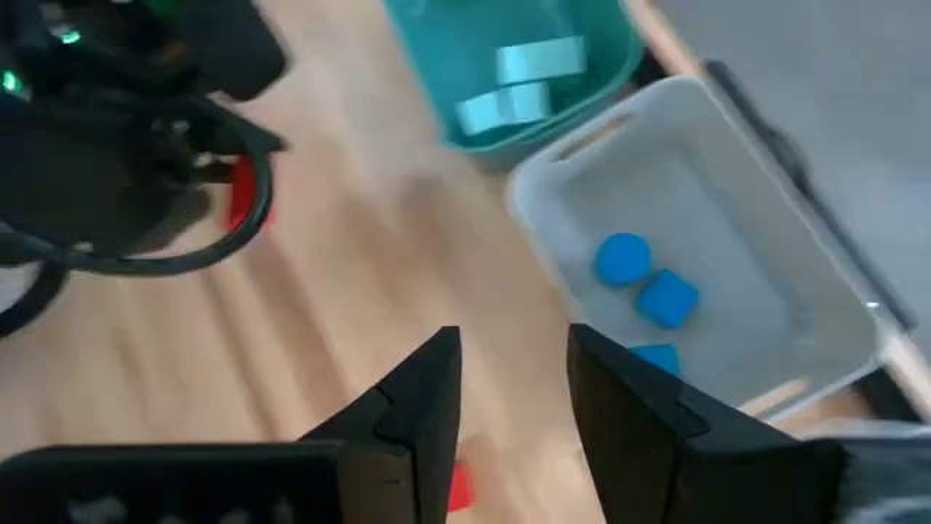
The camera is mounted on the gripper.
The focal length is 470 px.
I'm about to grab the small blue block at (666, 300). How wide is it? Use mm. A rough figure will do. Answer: 32mm
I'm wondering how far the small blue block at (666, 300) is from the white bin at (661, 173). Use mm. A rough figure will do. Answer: 105mm
